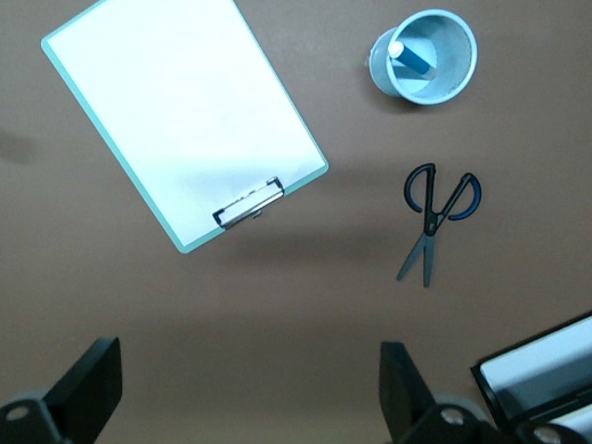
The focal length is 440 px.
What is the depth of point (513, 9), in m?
0.514
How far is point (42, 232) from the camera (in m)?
0.569
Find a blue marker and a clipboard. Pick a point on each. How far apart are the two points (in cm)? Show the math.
Blue marker: at (398, 51), depth ~ 41.9 cm
Clipboard: at (162, 63), depth ~ 52.4 cm
Offset in the image plane ~ 25.4 cm
Depth offset = 52.4 - 41.9 = 10.5 cm
Distance = sqrt(offset in the image plane**2 + depth offset**2) = sqrt(25.4**2 + 10.5**2) = 27.5 cm
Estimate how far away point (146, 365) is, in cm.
60.9
